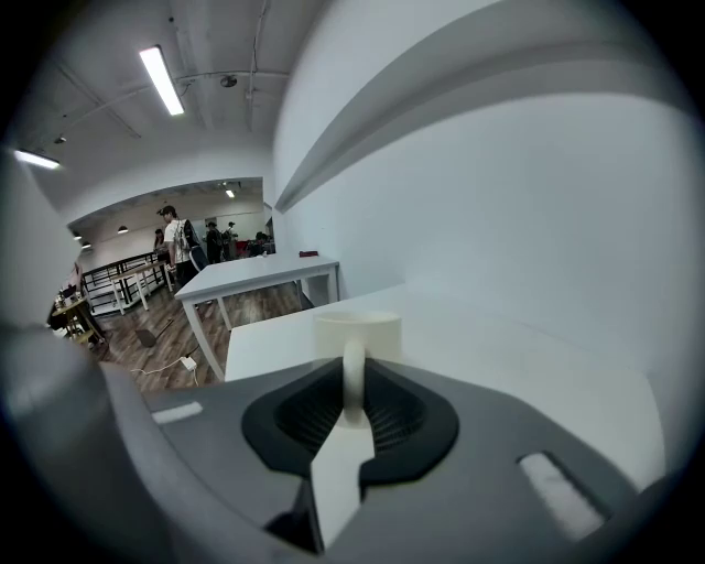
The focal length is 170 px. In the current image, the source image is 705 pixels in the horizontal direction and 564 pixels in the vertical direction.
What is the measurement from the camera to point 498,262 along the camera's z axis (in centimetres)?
33.2

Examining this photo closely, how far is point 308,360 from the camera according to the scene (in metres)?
0.271

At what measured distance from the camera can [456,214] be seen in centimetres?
40.5

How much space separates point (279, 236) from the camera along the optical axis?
2.965 m

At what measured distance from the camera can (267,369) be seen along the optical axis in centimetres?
24.5

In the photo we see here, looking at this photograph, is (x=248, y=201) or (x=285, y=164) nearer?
(x=285, y=164)

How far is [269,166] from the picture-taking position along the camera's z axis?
254.3 centimetres

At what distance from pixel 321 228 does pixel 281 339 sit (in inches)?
43.25

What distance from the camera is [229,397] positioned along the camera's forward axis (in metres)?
0.051

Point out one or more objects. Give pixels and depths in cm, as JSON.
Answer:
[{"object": "bare white counter", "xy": [496, 353], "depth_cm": 24.2}, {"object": "pale cup", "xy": [357, 331], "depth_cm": 10.9}]

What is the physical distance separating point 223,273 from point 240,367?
106.0 centimetres

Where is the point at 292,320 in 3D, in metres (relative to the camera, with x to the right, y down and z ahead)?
(-0.163, 0.108, 0.401)

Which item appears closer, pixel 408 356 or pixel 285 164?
pixel 408 356

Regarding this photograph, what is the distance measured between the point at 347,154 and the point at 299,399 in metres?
1.032

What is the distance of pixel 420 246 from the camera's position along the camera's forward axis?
1.765 feet

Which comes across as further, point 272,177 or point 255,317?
point 272,177

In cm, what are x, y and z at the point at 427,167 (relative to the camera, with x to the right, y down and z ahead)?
(22.5, -34.6, 44.2)

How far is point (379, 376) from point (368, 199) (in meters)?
0.762
